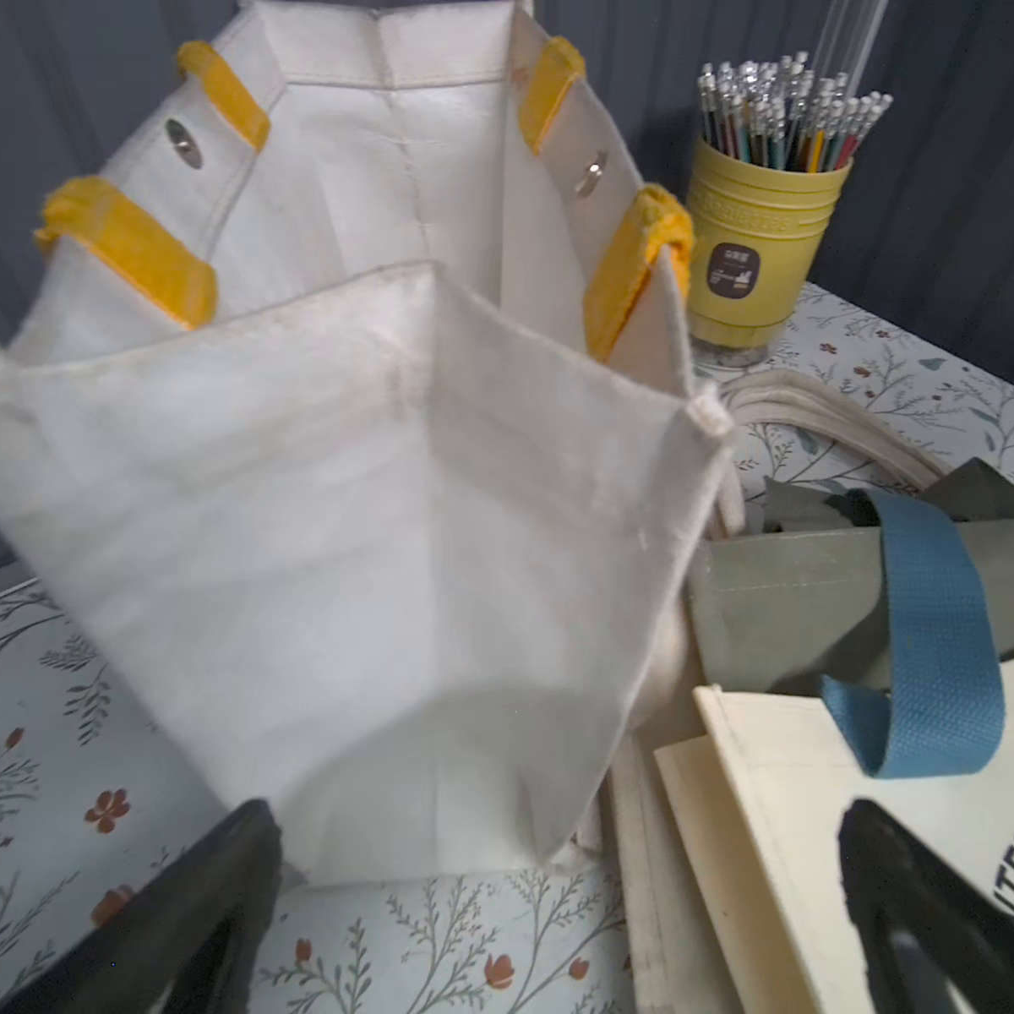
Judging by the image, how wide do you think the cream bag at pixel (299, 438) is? about 15.2 cm
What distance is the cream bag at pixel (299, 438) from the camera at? about 10.8 cm
